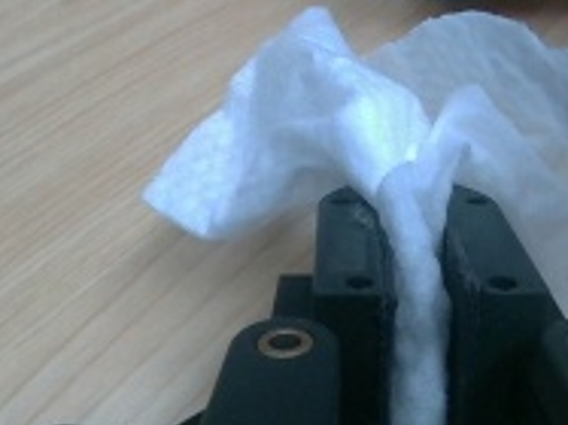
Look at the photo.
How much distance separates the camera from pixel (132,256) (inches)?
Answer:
I'd say 6.2 in.
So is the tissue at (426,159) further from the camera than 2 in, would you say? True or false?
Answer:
True.
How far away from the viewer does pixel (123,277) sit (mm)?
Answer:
Around 153 mm.
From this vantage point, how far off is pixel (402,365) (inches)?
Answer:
The camera is 3.1 in from pixel (402,365).
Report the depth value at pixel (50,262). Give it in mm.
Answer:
Depth: 158 mm.
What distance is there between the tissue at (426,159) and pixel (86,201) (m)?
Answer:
Straight line: 0.103 m.
